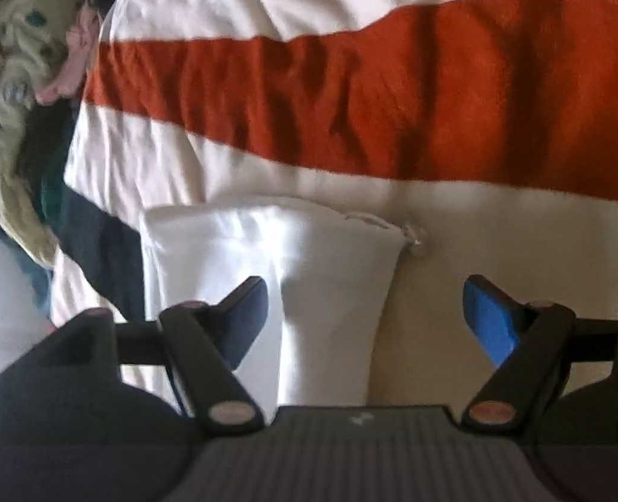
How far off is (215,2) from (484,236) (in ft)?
1.009

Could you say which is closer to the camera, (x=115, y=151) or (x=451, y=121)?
(x=451, y=121)

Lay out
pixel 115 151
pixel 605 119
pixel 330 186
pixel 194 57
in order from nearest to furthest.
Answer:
pixel 605 119 < pixel 330 186 < pixel 194 57 < pixel 115 151

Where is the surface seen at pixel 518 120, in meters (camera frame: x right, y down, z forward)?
(0.083, -0.051, 0.158)

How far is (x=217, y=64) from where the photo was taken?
329 millimetres

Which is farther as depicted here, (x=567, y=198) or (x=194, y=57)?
(x=194, y=57)

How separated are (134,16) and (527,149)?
18.59 inches

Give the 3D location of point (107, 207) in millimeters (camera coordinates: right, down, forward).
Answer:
(-225, -42, 460)

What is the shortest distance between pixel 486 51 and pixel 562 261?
0.095m

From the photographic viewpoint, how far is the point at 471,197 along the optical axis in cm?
17.4

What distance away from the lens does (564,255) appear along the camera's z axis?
0.145 meters

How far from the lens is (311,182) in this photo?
243 mm

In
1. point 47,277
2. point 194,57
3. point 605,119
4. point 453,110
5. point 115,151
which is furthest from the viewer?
point 47,277

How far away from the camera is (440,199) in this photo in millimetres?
185

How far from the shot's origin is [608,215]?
132mm

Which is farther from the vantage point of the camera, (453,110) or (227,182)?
(227,182)

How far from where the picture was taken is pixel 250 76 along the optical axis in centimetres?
29.5

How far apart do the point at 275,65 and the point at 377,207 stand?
0.432 ft

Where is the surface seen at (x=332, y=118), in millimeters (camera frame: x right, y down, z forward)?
(12, -72, 235)

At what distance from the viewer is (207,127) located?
330mm

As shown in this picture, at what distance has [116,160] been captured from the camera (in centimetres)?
45.0

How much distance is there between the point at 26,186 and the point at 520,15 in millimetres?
1313

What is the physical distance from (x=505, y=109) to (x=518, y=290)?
74mm
